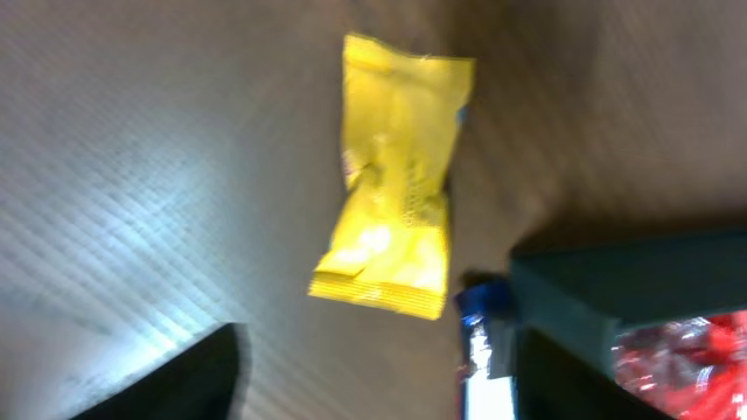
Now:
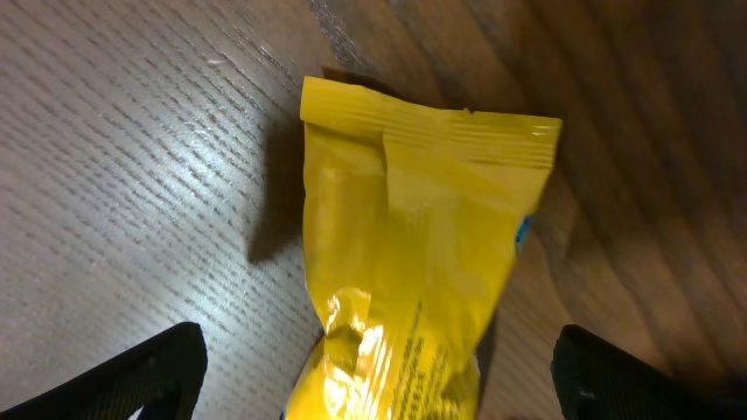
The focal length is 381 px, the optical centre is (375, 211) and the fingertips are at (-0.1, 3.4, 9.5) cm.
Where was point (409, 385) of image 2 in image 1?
[408, 190]
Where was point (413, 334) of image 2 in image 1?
[408, 157]
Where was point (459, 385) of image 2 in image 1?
[437, 199]
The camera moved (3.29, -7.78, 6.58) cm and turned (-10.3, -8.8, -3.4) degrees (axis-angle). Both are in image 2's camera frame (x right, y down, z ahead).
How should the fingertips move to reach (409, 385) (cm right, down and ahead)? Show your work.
Same point in image 1: (408, 190)
Lens distortion: small
With the camera's turn undone = (408, 190) rotated by (10.3, 8.8, 3.4) degrees = (473, 122)
Shift in y = 122 - 385 = -263 px
Pixels from centre = 122 - 211 = -89 px
Depth = (focal length × move down - pixels from centre × move ahead) / shift = (381 × (-7.78) - (-89) × 6.58) / (-263) = (-2964.18 - (-585.62)) / (-263) = -2378.56 / (-263) = 9.0 cm
Right of the camera = (x - centre x) × depth / focal length = (409 - 375) × 9.0 / 381 = 0.8 cm
Down from the camera = (y - centre y) × depth / focal length = (385 - 211) × 9.0 / 381 = 4.1 cm
From the fingertips = (right, down, depth) - fingertips = (0.8, 4.1, 9.0) - (-0.1, 3.4, 9.5) = (0.9, 0.7, -0.5) cm
Between the fingers? yes
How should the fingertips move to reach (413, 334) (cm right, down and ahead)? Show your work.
Same point in image 1: (408, 157)
Lens distortion: small
With the camera's turn undone = (408, 157) rotated by (10.3, 8.8, 3.4) degrees = (477, 86)
Shift in y = 86 - 334 = -248 px
Pixels from centre = 86 - 211 = -125 px
Depth = (focal length × move down - pixels from centre × move ahead) / shift = (381 × (-7.78) - (-125) × 6.58) / (-248) = (-2964.18 - (-822.5)) / (-248) = -2141.68 / (-248) = 8.6 cm
Right of the camera = (x - centre x) × depth / focal length = (413 - 375) × 8.6 / 381 = 0.9 cm
Down from the camera = (y - centre y) × depth / focal length = (334 - 211) × 8.6 / 381 = 2.8 cm
From the fingertips = (right, down, depth) - fingertips = (0.9, 2.8, 8.6) - (-0.1, 3.4, 9.5) = (1.0, -0.6, -0.9) cm
Between the fingers? yes
